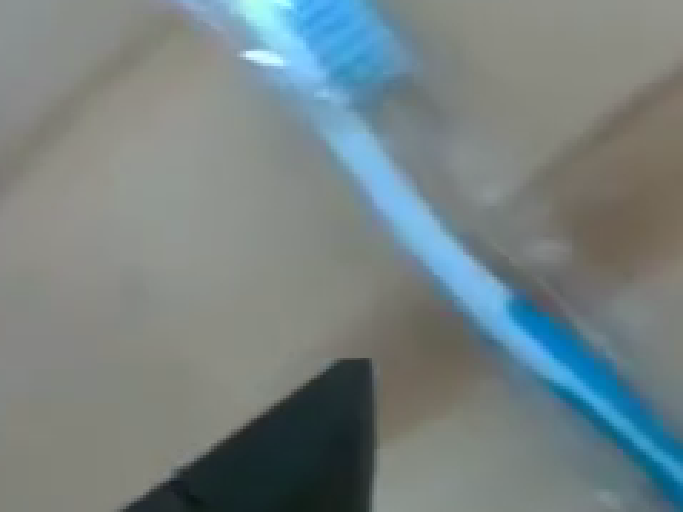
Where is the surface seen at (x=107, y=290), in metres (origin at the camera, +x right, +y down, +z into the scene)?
(-0.038, 0.006, 0.159)

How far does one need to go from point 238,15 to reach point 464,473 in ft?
0.26

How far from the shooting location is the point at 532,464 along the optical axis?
0.14 metres

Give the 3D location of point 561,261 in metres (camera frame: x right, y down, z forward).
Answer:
(0.033, 0.001, 0.135)

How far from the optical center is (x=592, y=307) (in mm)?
134

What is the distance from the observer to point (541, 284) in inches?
5.36

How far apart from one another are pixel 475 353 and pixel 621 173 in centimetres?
3.5

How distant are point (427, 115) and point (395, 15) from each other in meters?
0.02

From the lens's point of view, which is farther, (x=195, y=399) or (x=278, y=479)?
(x=195, y=399)

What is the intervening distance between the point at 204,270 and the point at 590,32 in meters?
0.07

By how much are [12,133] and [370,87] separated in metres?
0.06

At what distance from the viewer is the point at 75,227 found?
0.16 m

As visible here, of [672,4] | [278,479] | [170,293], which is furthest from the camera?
[170,293]

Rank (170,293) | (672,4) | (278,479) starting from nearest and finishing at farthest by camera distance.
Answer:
(278,479), (672,4), (170,293)

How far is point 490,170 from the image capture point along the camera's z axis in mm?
137

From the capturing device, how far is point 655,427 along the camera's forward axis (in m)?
0.13

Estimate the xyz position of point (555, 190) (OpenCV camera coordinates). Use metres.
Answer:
(0.032, -0.010, 0.134)

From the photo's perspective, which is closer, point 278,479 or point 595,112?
point 278,479

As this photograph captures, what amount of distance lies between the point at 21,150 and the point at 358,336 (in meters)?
0.06

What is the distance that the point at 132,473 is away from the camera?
0.16 m

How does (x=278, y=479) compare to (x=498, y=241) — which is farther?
(x=498, y=241)

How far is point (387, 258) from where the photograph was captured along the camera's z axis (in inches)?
5.64

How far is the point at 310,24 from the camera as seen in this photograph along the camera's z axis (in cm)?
14.2
